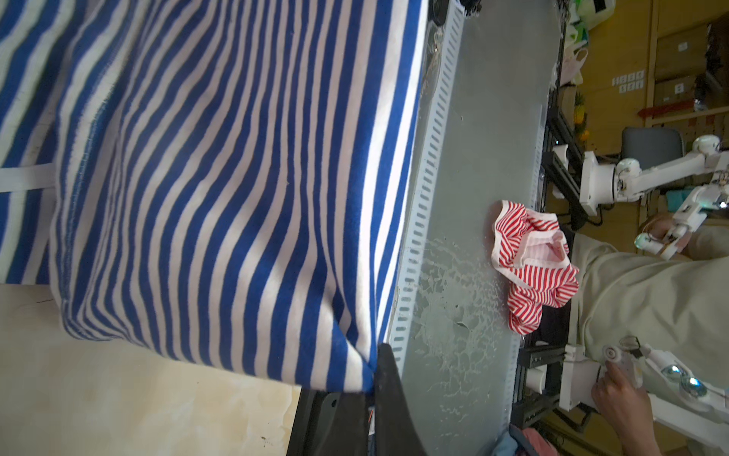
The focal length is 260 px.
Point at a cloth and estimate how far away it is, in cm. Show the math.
Pixel: (530, 258)
Edge pixels: (499, 271), (567, 253)
Size in pixels = sqrt((567 - 499)^2 + (271 - 253)^2) = 70 px
Actual size: about 13.5 cm
Distance = focal length * actual size / size in pixels = 260 * 13.5 / 70 = 50.1 cm
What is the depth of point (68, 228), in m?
0.12
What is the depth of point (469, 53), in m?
0.39
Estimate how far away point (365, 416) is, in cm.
6.4
